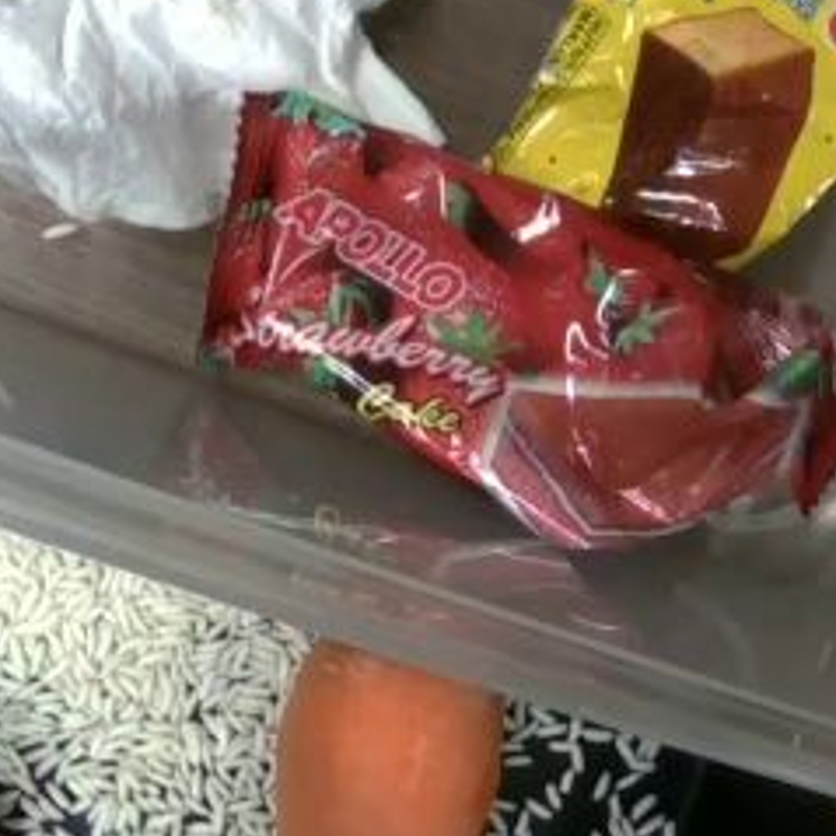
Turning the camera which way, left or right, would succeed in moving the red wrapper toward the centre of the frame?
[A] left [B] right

[B] right

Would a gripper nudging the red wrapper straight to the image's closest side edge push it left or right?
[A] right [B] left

[A] right

